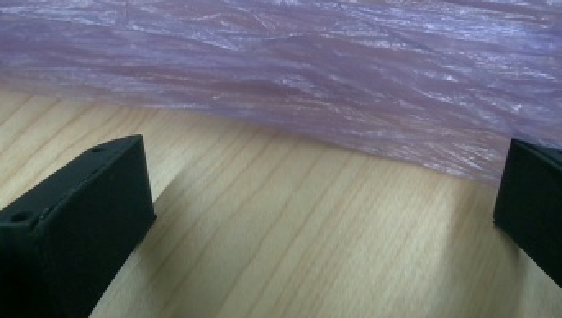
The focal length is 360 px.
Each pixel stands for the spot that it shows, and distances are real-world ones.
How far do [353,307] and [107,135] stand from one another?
8.5 cm

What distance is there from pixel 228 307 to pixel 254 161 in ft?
0.128

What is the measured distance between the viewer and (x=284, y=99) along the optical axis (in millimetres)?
111

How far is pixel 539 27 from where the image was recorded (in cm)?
10.3

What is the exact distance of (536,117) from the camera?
9.2cm

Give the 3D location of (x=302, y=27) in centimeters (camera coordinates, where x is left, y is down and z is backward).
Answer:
(-0.7, -4.6, -12.1)

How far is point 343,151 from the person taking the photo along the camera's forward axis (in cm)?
10.4

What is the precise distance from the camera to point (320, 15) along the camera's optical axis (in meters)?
0.122

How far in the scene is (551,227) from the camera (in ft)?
0.230

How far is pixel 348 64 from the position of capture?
11.5cm

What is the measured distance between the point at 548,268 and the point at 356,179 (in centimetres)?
4.7

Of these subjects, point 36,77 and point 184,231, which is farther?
point 36,77

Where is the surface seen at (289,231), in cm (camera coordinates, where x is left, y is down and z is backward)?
(-0.2, 1.9, -9.5)

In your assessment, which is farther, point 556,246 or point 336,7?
point 336,7

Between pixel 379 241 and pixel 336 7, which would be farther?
pixel 336 7

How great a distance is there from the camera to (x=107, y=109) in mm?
112

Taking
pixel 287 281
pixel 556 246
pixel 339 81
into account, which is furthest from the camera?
pixel 339 81

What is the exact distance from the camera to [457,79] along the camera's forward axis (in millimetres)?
109

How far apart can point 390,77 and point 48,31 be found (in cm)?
11.4

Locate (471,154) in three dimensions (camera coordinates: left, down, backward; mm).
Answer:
(-56, -1, -102)

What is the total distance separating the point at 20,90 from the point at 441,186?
0.436 feet

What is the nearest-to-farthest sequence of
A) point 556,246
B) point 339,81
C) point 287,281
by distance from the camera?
point 556,246, point 287,281, point 339,81
